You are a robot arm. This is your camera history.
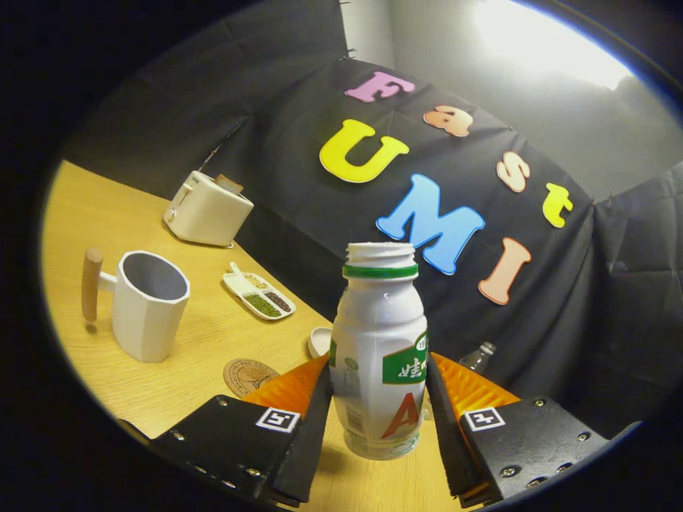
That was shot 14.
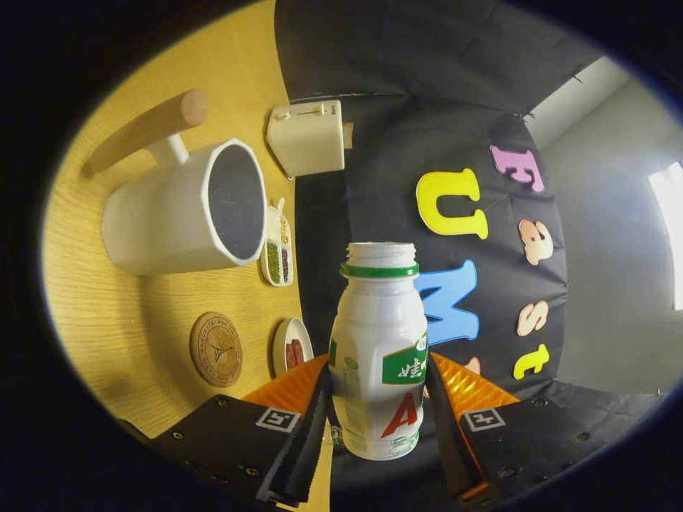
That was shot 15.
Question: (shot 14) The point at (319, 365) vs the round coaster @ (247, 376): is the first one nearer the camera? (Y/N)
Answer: Y

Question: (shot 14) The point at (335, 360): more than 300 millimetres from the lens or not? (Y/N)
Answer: N

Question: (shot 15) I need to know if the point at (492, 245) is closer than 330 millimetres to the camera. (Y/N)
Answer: N

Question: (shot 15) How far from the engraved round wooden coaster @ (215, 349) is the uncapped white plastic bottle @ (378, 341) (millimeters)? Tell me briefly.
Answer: Just about 219 millimetres.

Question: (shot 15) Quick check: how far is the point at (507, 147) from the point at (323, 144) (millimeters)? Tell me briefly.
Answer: Somewhere around 1024 millimetres.

